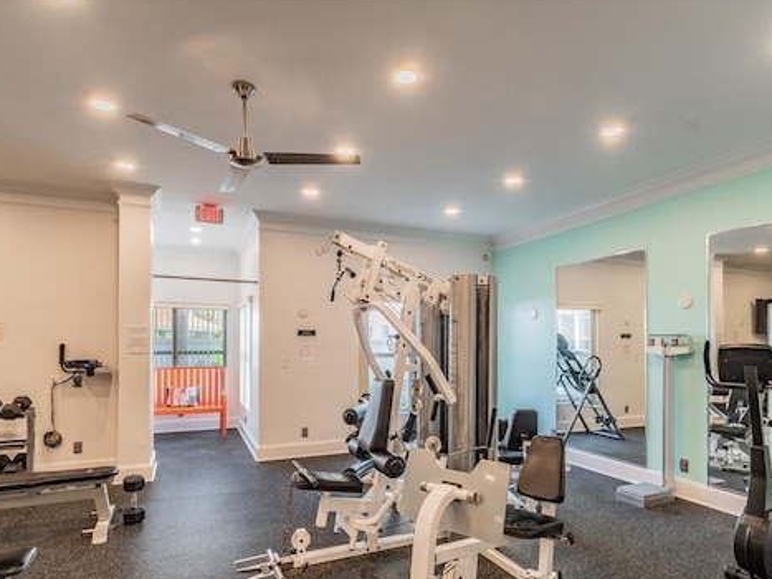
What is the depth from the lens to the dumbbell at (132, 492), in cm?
352.9
